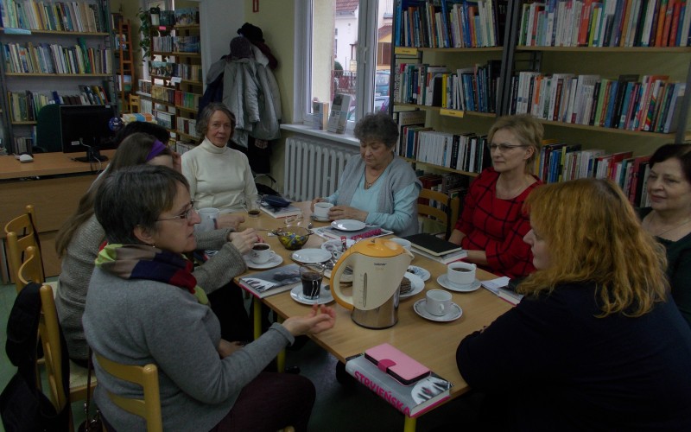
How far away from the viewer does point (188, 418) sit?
128 cm

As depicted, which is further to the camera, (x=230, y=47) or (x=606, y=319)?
(x=230, y=47)

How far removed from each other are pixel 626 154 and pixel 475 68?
3.22 ft

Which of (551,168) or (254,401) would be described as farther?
(551,168)

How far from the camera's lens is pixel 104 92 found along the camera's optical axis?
17.4 feet

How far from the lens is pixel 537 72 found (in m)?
2.87

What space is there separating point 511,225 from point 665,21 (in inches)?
43.7

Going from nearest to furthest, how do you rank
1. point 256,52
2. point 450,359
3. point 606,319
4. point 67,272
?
point 606,319 → point 450,359 → point 67,272 → point 256,52

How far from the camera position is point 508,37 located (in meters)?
2.77

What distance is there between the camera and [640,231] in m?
1.14

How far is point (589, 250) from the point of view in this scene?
3.71ft

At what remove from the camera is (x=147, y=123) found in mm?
2930

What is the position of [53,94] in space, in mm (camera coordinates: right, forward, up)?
(-2901, 5035, 1208)

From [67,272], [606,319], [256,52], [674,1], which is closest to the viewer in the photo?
[606,319]

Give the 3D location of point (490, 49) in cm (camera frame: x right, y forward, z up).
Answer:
(83, 289, 95)

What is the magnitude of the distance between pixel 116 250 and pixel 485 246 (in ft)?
5.51

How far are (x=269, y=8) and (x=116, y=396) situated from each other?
4446 mm

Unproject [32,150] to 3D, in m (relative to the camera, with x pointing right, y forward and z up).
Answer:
(-2.58, 4.17, 0.54)

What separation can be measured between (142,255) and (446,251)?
123 cm

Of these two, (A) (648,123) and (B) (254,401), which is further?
(A) (648,123)

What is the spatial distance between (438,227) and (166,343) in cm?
274

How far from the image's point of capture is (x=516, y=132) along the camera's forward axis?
2275 millimetres

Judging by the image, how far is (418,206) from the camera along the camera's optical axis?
2.88 m
